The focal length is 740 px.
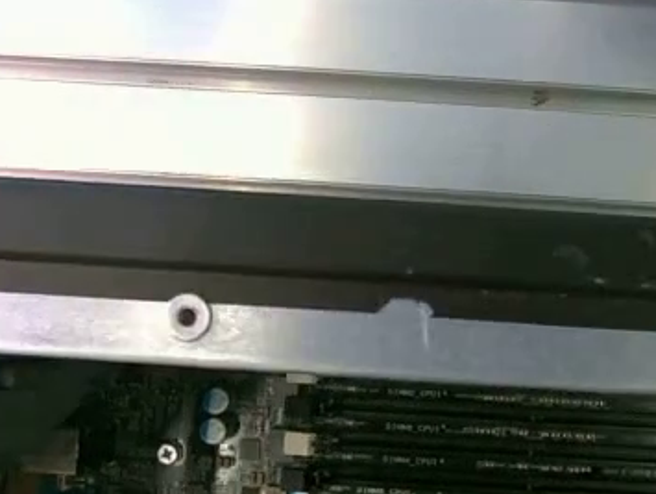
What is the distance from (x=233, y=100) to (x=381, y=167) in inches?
2.23

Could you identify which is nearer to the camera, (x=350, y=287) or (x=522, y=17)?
(x=350, y=287)

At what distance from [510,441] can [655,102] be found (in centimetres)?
13.1

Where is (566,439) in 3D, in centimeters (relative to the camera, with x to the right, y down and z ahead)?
(7.2, 5.8, 21.2)

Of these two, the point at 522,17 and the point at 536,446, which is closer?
the point at 536,446

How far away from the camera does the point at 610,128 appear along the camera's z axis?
0.827 feet

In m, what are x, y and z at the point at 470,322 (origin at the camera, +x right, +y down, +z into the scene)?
(0.015, 0.008, 0.075)

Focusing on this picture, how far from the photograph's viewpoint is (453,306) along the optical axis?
76mm

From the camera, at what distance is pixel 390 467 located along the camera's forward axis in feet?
0.711

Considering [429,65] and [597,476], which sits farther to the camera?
[429,65]

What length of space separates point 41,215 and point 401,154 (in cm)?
18.7

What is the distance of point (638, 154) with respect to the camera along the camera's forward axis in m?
0.249

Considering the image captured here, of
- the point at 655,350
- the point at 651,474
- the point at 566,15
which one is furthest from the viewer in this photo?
the point at 566,15

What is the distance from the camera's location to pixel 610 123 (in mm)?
252

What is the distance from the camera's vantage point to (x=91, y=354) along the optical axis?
0.080 metres

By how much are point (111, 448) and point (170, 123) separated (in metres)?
0.111

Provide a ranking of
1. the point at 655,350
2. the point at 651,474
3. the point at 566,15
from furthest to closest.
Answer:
the point at 566,15 → the point at 651,474 → the point at 655,350

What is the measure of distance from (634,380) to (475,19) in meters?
0.211

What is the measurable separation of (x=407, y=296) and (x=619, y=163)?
20.0cm

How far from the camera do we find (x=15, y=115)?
27.2cm

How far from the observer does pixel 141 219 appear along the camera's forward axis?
0.080 meters

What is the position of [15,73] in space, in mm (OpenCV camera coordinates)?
(-108, -60, 273)

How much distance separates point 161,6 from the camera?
0.272m
